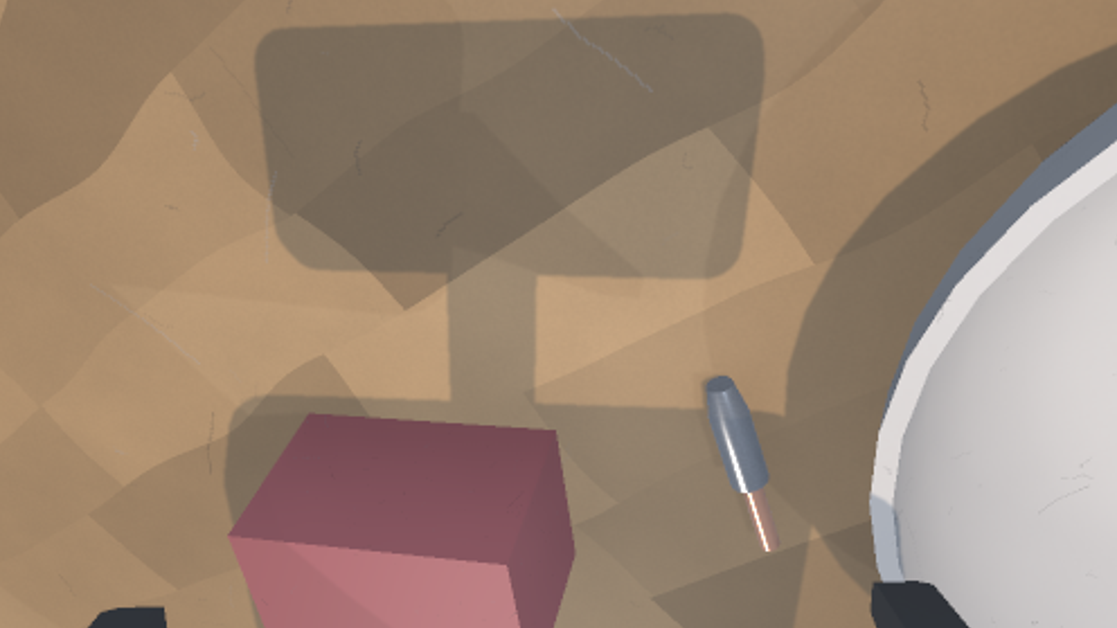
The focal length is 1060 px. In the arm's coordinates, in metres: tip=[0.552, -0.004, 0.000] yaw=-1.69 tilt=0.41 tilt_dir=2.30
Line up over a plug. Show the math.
Plug: at (742, 455)
Going straight down, the gripper lands at: (645, 241)
Offset right in the image ≈ 0.021 m
Offset up in the image ≈ -0.038 m
Image right, in the arm's axes = (cos(yaw), sin(yaw)) = (cos(-1.69), sin(-1.69)) = (-0.119, -0.993)
Image up, in the arm's axes = (-sin(yaw), cos(yaw)) = (0.993, -0.119)
Move = offset right × image right + offset up × image up = 0.021 × (-0.119, -0.993) + (-0.038) × (0.993, -0.119) = (-0.040, -0.016) m
New position = tip + move = (0.552, -0.004) + (-0.040, -0.016) = (0.512, -0.020) m
Length of the move = √((-0.040)² + (-0.016)²) = 0.043 m
Lined up to begin with (within 0.02 m)? 0.043 ≥ 0.02, so no
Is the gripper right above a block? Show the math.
Block: at (410, 548)
Going straight down, the gripper lands at: (645, 241)
Offset right in the image ≈ -0.034 m
Offset up in the image ≈ -0.048 m
Image right, in the arm's axes = (cos(yaw), sin(yaw)) = (cos(-1.69), sin(-1.69)) = (-0.119, -0.993)
Image up, in the arm's axes = (-sin(yaw), cos(yaw)) = (0.993, -0.119)
Move = offset right × image right + offset up × image up = -0.034 × (-0.119, -0.993) + (-0.048) × (0.993, -0.119) = (-0.044, 0.039) m
New position = tip + move = (0.552, -0.004) + (-0.044, 0.039) = (0.508, 0.035) m
Length of the move = √((-0.044)² + 0.039²) = 0.059 m
Lined up (within 0.02 m)? 0.059 ≥ 0.02, so no
